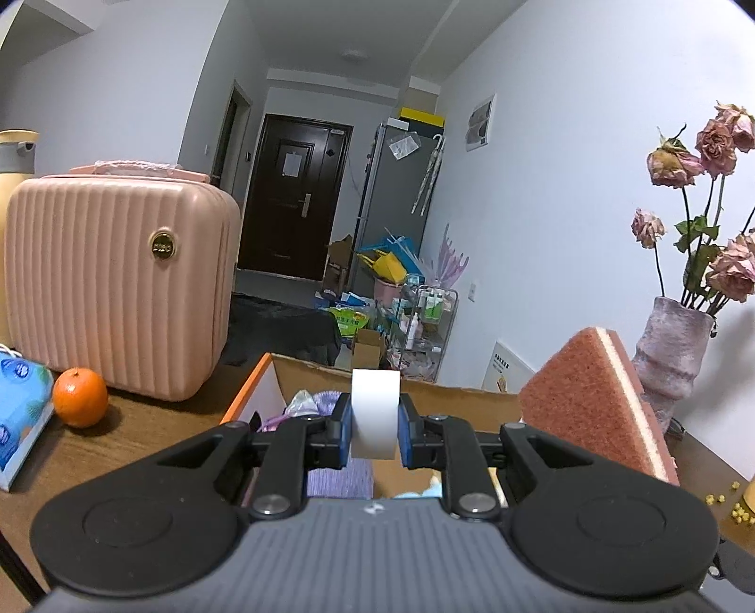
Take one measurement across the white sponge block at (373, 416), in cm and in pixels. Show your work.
Real span ≈ 3.8 cm
Edges: (373, 460), (375, 369)
Span in the image = √((375 - 373)² + (460 - 369)²) = 91 px
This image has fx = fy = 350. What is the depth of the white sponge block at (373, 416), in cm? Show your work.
Depth = focal length · real span / span in the image = 350 · 3.8 / 91 = 14.6 cm
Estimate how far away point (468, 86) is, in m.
2.234
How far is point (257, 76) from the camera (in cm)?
322.4
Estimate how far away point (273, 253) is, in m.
4.524
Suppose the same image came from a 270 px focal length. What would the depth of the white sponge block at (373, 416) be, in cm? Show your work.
Depth = focal length · real span / span in the image = 270 · 3.8 / 91 = 11.3 cm
